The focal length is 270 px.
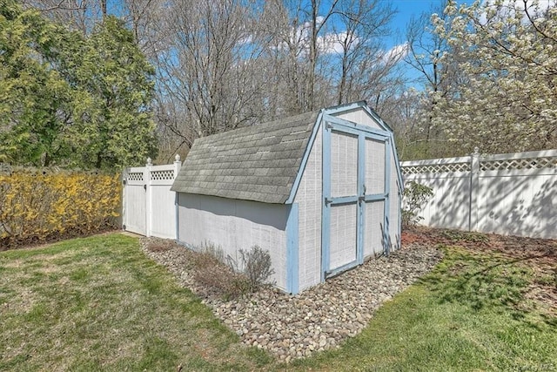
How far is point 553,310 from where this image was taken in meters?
3.51

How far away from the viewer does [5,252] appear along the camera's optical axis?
6555mm

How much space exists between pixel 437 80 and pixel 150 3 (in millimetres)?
14110

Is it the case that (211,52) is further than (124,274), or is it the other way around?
(211,52)

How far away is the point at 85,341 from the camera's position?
3.07 m

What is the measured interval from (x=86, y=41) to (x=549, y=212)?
13.8 metres

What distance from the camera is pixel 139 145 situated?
358 inches

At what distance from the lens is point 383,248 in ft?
19.4

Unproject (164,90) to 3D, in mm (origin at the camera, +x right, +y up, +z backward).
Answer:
(-4649, 3919, -11156)

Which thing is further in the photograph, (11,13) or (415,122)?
(415,122)

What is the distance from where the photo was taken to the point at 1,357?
111 inches

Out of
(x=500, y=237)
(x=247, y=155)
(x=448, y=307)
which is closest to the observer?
(x=448, y=307)

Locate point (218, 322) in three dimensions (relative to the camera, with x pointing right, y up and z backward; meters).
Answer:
(-0.75, -1.71, -3.42)

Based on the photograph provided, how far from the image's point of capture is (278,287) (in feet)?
13.4

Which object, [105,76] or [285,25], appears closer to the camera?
[105,76]

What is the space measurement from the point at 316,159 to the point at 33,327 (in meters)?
4.25

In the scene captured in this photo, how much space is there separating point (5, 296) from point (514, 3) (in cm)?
974

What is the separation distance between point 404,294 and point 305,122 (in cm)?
303

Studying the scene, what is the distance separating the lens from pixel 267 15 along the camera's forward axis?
11.5m

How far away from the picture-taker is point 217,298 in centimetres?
402

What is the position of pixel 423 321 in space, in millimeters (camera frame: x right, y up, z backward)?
(1773, -1650, -3334)

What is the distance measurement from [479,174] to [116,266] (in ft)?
30.3

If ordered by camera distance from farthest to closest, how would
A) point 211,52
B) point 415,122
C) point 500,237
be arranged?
point 415,122, point 211,52, point 500,237
